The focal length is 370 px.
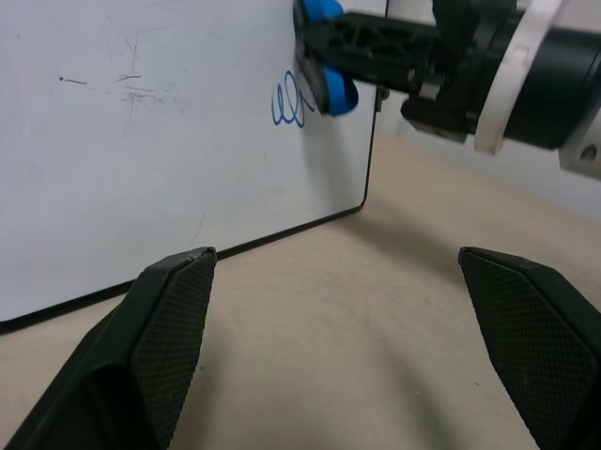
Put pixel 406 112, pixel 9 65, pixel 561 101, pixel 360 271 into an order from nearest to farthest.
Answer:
1. pixel 9 65
2. pixel 561 101
3. pixel 406 112
4. pixel 360 271

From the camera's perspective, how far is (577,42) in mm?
140

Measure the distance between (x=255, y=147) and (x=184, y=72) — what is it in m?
0.059

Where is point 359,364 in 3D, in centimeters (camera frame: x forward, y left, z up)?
(16.3, -2.6, -6.1)

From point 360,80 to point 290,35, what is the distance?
0.175 ft

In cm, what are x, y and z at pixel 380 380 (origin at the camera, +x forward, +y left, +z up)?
(15.7, -3.4, -6.6)

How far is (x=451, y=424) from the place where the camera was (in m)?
0.143

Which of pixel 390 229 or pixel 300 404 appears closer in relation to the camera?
pixel 300 404

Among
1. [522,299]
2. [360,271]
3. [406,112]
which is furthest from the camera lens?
[360,271]

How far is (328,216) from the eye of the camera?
0.970 ft

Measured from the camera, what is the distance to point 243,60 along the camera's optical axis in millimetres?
186

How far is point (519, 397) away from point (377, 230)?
232mm

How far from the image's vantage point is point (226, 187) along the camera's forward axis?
0.199m

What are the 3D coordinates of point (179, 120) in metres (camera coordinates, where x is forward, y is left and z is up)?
(0.166, 0.054, 0.048)

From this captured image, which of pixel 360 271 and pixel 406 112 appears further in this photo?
pixel 360 271

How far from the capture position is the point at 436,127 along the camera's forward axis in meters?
0.166

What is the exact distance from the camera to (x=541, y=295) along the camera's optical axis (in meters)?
0.071

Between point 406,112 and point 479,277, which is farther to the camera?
point 406,112

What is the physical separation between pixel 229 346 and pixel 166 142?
0.093 metres

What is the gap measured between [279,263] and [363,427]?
10.9cm

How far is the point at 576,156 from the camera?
14.4 cm

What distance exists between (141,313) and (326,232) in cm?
21.7

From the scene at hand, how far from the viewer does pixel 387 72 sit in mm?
172
